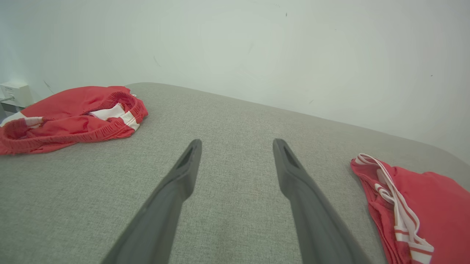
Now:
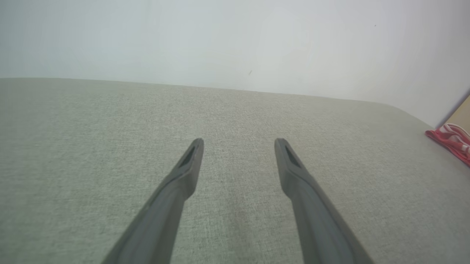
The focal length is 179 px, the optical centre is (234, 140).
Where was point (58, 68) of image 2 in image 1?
[183, 82]
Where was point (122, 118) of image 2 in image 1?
[239, 117]
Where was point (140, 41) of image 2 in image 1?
[238, 72]
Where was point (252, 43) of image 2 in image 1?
[317, 81]
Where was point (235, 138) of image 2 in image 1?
[302, 139]
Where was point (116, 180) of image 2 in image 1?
[245, 143]
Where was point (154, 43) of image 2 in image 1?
[246, 74]
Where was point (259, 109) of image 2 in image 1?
[319, 127]
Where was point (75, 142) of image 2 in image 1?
[221, 123]
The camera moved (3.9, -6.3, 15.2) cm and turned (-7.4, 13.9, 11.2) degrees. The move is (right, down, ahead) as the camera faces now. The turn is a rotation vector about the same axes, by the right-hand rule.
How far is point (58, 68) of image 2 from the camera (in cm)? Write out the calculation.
Match in image 1: (183, 82)
Lens distortion: too large to triangulate
Estimated depth ~ 39.7 cm
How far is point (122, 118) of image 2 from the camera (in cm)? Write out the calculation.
Match in image 1: (239, 117)
Lens distortion: small
Corrected for the turn = (239, 117) rotated by (7.4, -13.9, -11.2) degrees = (188, 96)
Shift in x = 188 - 122 = 66 px
Pixels from centre = 188 - 234 = -46 px
Depth = (focal length * move right - pixels from centre * move ahead) / shift = (179 * 3.9 - (-46) * 15.2) / 66 = (698.1 - (-699.2)) / 66 = 1397.3 / 66 = 21.2 cm
